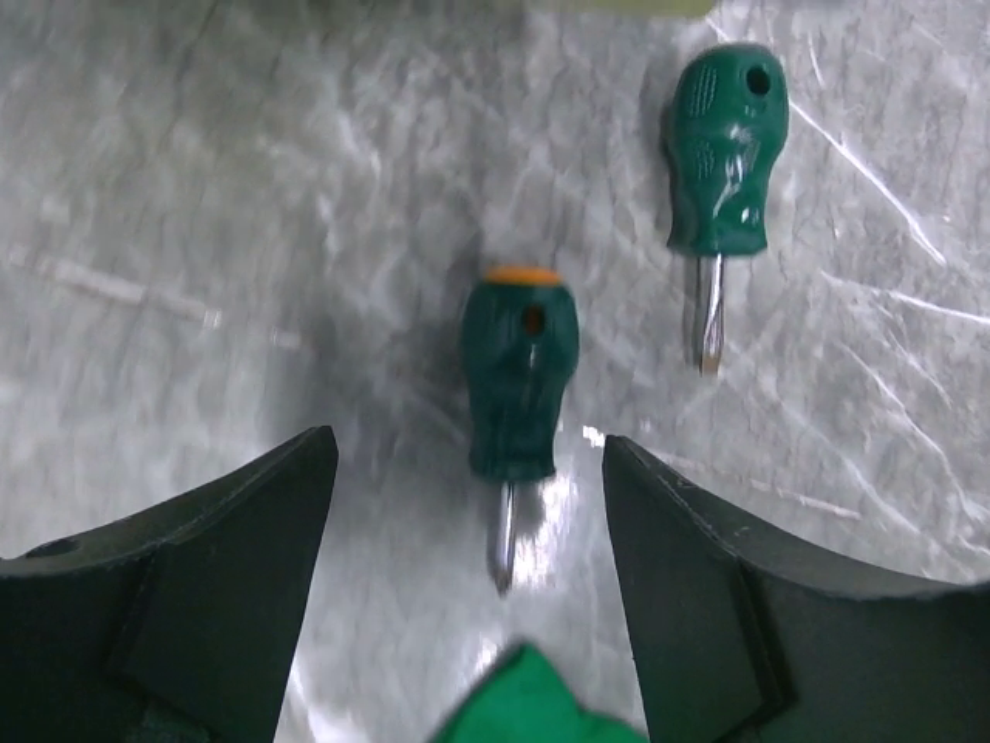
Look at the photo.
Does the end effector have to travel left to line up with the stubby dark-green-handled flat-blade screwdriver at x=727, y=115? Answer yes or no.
No
